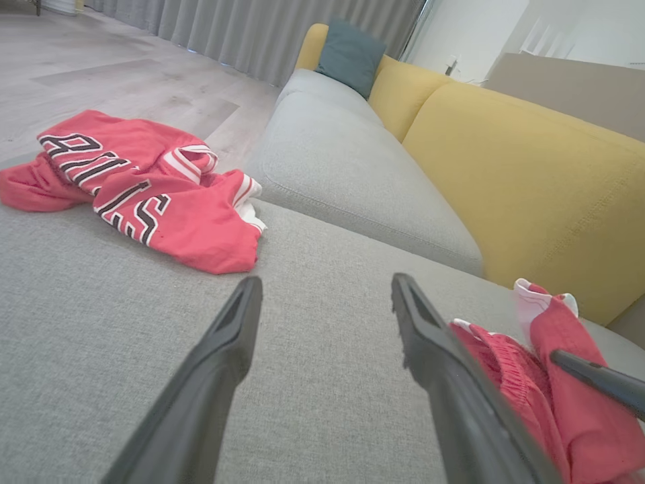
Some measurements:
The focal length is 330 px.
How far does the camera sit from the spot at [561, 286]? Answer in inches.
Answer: 26.3in
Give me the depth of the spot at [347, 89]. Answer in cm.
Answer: 235.0cm
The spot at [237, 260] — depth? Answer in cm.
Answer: 28.6cm
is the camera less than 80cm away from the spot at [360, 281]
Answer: yes
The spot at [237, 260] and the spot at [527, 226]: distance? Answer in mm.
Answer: 677mm
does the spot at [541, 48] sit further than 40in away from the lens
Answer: yes
